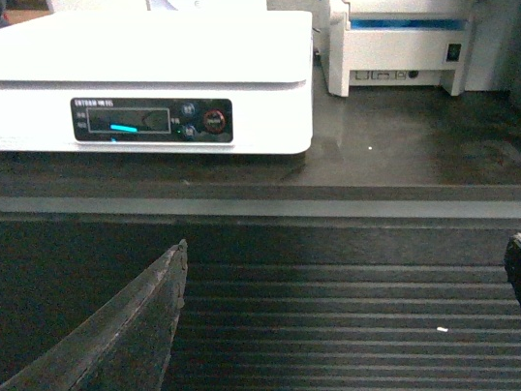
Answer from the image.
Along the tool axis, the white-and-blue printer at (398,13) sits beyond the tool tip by 39.6 centimeters.
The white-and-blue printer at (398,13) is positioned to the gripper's right.
